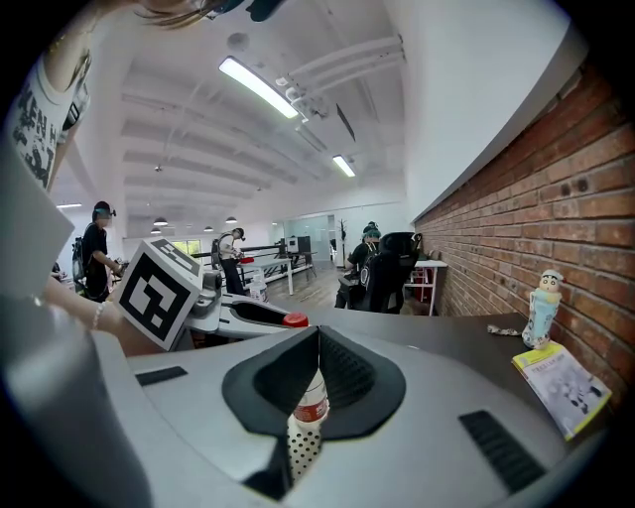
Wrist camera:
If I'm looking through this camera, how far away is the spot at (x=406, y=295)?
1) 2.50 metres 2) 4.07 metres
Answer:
1) 2.50 metres
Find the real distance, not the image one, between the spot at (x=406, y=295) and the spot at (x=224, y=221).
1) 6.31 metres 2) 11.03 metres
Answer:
1) 6.31 metres
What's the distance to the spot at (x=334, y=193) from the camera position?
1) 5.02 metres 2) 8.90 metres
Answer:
1) 5.02 metres
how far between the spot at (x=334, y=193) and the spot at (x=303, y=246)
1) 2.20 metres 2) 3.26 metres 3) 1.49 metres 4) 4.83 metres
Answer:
1) 2.20 metres
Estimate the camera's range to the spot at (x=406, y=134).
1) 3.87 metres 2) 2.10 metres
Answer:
2) 2.10 metres
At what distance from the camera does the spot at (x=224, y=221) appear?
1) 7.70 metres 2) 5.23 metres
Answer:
2) 5.23 metres
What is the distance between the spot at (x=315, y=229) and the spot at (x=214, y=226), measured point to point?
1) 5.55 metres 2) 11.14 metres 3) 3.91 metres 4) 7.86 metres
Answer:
3) 3.91 metres
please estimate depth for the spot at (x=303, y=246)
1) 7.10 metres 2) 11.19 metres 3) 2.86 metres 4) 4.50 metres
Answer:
4) 4.50 metres
